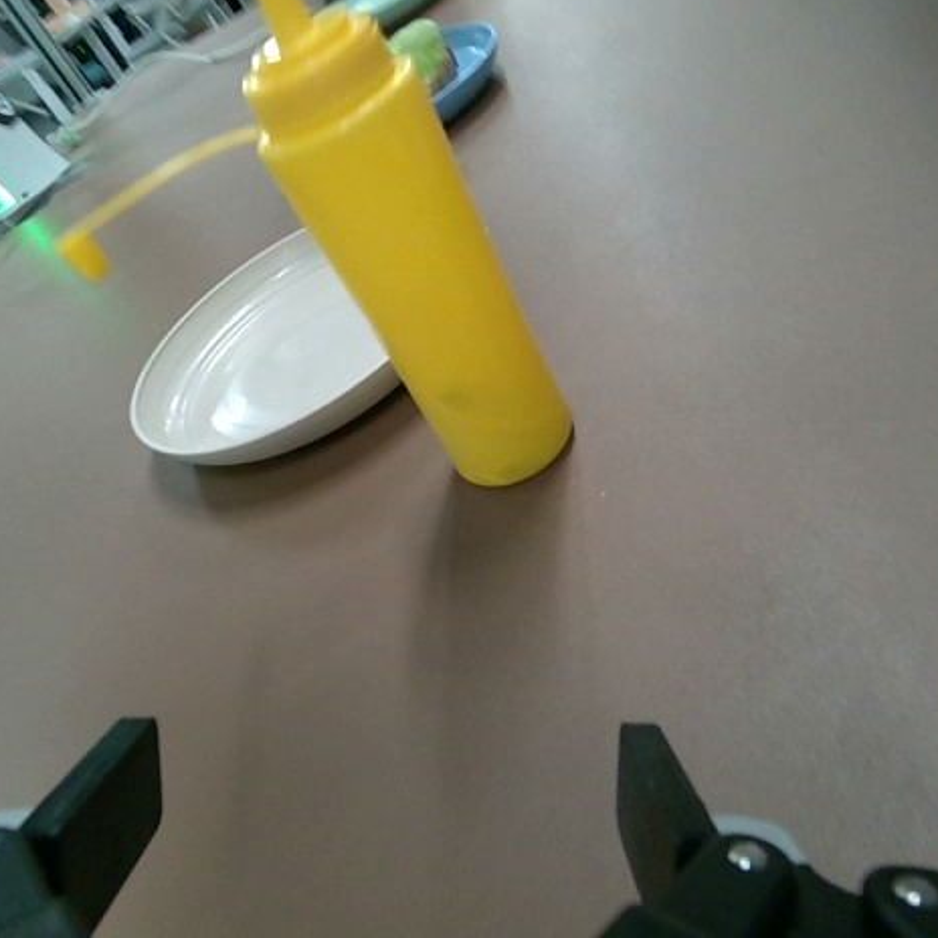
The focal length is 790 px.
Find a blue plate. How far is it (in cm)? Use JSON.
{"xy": [476, 59], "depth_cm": 54.9}
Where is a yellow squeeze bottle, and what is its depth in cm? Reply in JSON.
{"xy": [354, 148], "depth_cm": 19.0}
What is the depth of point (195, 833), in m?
0.231
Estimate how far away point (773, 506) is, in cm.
22.3
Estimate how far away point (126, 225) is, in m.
0.771
